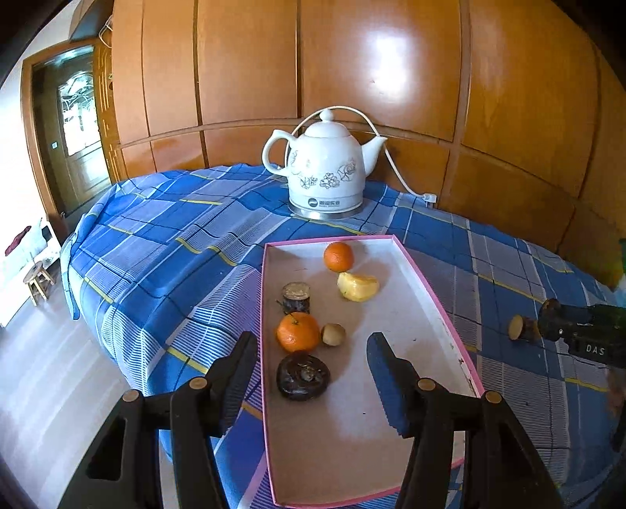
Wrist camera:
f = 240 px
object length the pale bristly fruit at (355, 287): 0.047 metres
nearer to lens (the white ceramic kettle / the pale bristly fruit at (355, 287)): the pale bristly fruit
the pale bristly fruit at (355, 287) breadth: 0.030 metres
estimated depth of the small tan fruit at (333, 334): 0.221 metres
